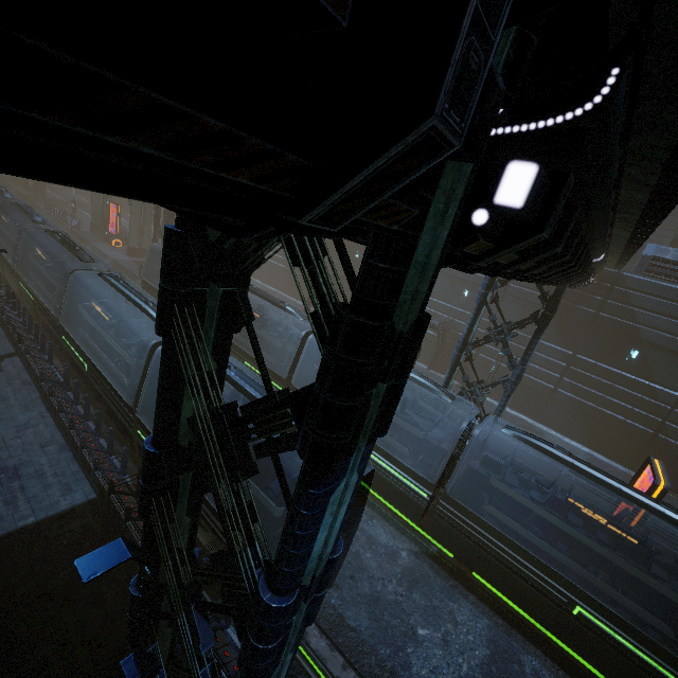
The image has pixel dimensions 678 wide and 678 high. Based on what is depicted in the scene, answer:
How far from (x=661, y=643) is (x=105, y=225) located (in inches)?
2126

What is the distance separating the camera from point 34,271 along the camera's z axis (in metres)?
21.1

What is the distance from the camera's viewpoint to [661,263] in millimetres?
21234

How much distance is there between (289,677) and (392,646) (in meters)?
3.30

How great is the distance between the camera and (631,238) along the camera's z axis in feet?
34.3

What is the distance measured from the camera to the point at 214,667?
4.77 metres

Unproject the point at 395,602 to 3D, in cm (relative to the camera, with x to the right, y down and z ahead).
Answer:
(193, 897, 1155)

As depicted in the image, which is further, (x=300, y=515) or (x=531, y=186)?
(x=300, y=515)

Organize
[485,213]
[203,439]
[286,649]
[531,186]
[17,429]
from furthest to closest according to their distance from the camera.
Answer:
1. [17,429]
2. [286,649]
3. [203,439]
4. [485,213]
5. [531,186]

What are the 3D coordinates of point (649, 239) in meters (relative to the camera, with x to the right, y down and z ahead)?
(26.77, -8.53, 29.19)

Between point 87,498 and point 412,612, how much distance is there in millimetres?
11291

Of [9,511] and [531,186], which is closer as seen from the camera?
[531,186]

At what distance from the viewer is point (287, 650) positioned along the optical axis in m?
4.27

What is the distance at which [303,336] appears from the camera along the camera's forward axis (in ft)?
54.1

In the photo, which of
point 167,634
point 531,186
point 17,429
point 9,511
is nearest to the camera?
point 531,186

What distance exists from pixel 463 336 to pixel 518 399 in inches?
593

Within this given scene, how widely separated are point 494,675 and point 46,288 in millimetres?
26770

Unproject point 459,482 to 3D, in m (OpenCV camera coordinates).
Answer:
(5.08, 6.07, 14.34)

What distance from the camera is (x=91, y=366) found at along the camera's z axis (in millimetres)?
14477

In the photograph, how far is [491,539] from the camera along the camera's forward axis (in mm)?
11555

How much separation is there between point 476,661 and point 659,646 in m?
4.90

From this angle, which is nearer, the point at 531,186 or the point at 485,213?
the point at 531,186

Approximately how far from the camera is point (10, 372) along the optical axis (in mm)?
15258
